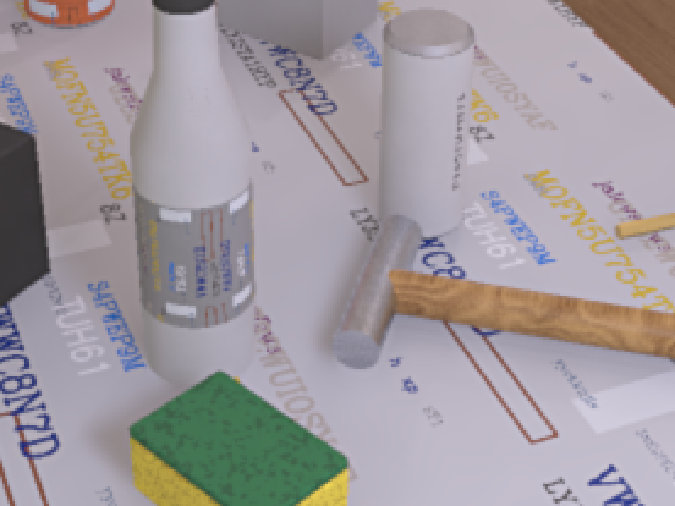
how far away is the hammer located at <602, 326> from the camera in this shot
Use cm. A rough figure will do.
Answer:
84 cm.
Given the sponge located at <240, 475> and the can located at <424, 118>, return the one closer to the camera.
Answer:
The sponge.
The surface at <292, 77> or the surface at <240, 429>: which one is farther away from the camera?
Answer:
The surface at <292, 77>.
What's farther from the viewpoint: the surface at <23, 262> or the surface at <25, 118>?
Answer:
The surface at <25, 118>.
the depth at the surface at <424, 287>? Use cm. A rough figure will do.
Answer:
86 cm.
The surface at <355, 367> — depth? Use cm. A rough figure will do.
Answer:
84 cm.
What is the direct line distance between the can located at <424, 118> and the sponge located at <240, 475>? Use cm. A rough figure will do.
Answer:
26 cm.
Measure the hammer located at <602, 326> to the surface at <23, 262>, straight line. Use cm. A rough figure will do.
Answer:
32 cm.
